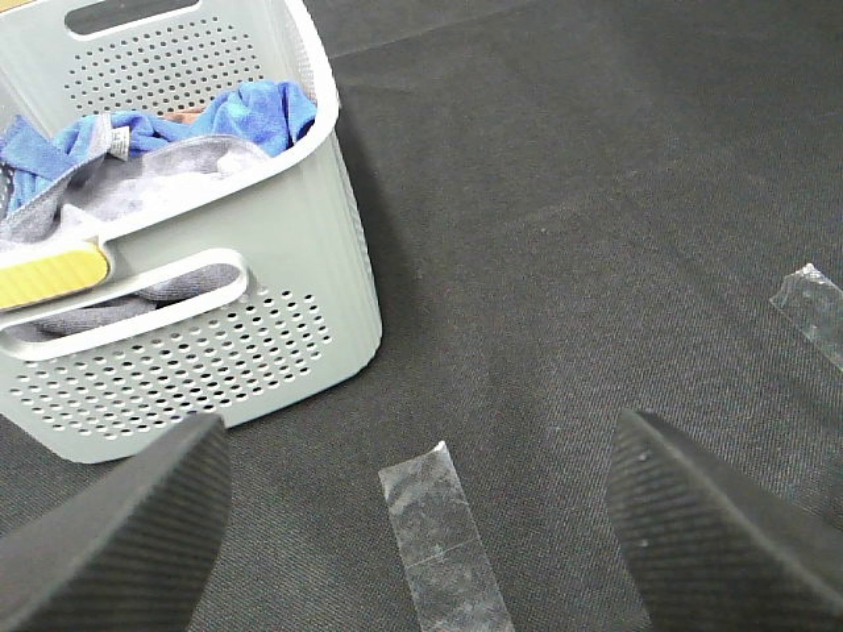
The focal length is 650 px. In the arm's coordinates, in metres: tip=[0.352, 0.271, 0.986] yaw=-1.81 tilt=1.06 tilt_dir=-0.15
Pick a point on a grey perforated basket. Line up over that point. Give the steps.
Grey perforated basket: pixel (224, 356)
Spot straight below the gripper: below the picture
Gap right in the picture: about -0.136 m
Gap up in the picture: about 0.156 m
Picture right, in the arm's axes = (cos(yaw), sin(yaw)) = (cos(-1.81), sin(-1.81)) = (-0.237, -0.972)
Picture up, in the arm's axes = (-sin(yaw), cos(yaw)) = (0.972, -0.237)
Move = gap right * picture right + gap up * picture up = -0.136 * (-0.237, -0.972) + 0.156 * (0.972, -0.237) = (0.184, 0.095) m
Target = tip + move = (0.352, 0.271) + (0.184, 0.095) = (0.536, 0.366) m
Length of the move = sqrt(0.184^2 + 0.095^2) = 0.207 m
Already lined up (within 0.02 m)? 0.207 >= 0.02, so no
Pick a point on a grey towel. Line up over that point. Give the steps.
Grey towel: pixel (154, 181)
Spot straight below the gripper: below the picture
Gap right in the picture: about -0.214 m
Gap up in the picture: about 0.307 m
Picture right, in the arm's axes = (cos(yaw), sin(yaw)) = (cos(-1.81), sin(-1.81)) = (-0.237, -0.972)
Picture up, in the arm's axes = (-sin(yaw), cos(yaw)) = (0.972, -0.237)
Move = gap right * picture right + gap up * picture up = -0.214 * (-0.237, -0.972) + 0.307 * (0.972, -0.237) = (0.349, 0.135) m
Target = tip + move = (0.352, 0.271) + (0.349, 0.135) = (0.701, 0.406) m
Length of the move = sqrt(0.349^2 + 0.135^2) = 0.374 m
Already lined up (within 0.02 m)? 0.374 >= 0.02, so no
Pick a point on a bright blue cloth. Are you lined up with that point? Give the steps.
Bright blue cloth: pixel (264, 116)
Spot straight below the gripper: below the picture
Gap right in the picture: about -0.145 m
Gap up in the picture: about 0.379 m
Picture right, in the arm's axes = (cos(yaw), sin(yaw)) = (cos(-1.81), sin(-1.81)) = (-0.237, -0.972)
Picture up, in the arm's axes = (-sin(yaw), cos(yaw)) = (0.972, -0.237)
Move = gap right * picture right + gap up * picture up = -0.145 * (-0.237, -0.972) + 0.379 * (0.972, -0.237) = (0.403, 0.051) m
Target = tip + move = (0.352, 0.271) + (0.403, 0.051) = (0.755, 0.322) m
Length of the move = sqrt(0.403^2 + 0.051^2) = 0.406 m
Lined up (within 0.02 m)? 0.406 >= 0.02, so no
